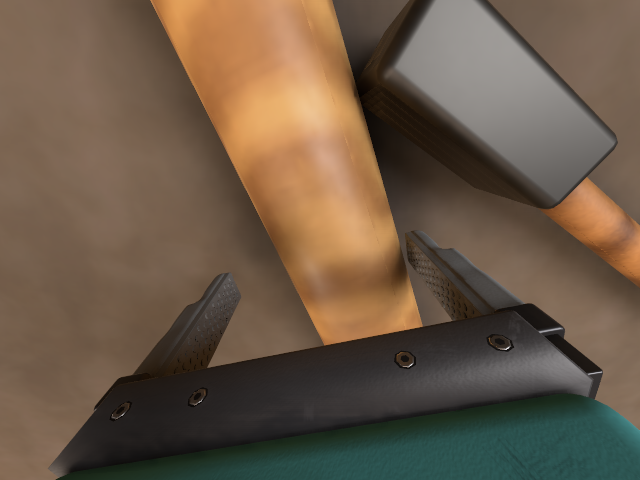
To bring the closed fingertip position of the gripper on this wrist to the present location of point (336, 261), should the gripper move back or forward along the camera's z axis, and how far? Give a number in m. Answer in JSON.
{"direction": "back", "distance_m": 0.040}

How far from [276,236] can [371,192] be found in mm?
51

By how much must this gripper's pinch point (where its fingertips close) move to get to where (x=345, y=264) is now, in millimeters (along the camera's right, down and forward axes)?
(13, -5, -39)

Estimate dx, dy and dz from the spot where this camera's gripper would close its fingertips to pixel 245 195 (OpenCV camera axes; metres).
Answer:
(-0.052, -0.048, 0.017)

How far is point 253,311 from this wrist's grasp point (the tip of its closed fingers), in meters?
0.092

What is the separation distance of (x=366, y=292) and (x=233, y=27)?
11.7 cm

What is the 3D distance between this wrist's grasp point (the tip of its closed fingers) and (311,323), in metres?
0.085

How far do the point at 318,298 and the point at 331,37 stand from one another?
11.3 centimetres

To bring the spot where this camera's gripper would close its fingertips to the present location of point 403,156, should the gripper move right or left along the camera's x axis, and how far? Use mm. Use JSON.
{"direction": "right", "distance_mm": 57}

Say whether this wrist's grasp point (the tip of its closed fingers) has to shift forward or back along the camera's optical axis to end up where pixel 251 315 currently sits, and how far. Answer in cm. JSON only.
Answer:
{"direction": "forward", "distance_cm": 5.7}

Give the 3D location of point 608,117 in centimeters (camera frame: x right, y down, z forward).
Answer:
(18.5, -7.9, 15.3)

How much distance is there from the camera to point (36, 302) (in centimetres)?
20.0

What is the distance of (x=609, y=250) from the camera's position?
151 millimetres

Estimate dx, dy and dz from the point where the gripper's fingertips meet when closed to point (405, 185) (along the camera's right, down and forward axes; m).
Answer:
(0.061, -0.055, 0.016)

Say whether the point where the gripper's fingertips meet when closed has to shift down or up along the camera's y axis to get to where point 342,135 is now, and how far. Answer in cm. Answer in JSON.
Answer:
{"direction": "up", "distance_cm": 5.9}

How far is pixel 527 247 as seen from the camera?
18.8cm

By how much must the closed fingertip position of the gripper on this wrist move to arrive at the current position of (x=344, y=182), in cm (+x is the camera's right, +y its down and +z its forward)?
(1.1, -4.1, -5.1)

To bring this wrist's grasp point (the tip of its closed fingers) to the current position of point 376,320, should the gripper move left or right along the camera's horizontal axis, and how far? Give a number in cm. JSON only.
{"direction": "right", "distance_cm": 3.1}

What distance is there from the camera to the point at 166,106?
14.7 centimetres

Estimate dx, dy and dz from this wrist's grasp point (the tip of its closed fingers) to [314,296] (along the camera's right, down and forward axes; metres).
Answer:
(-0.002, 0.013, -0.025)
